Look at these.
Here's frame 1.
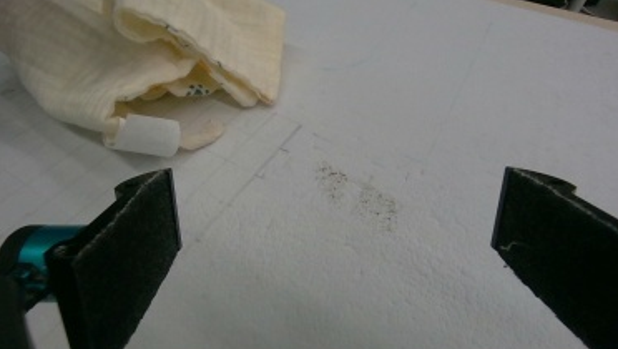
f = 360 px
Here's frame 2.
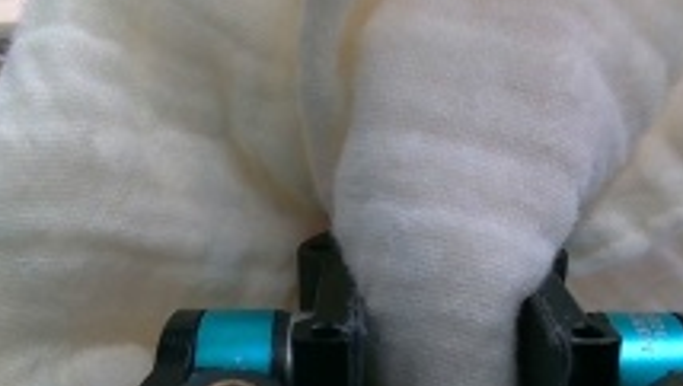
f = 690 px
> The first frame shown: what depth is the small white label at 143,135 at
Estimated at 0.180 metres.
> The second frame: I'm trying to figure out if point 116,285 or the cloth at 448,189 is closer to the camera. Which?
The cloth at 448,189 is in front.
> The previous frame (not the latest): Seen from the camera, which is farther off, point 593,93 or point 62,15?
That would be point 593,93.
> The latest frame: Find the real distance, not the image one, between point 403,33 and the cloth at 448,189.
Just about 0.023 metres.
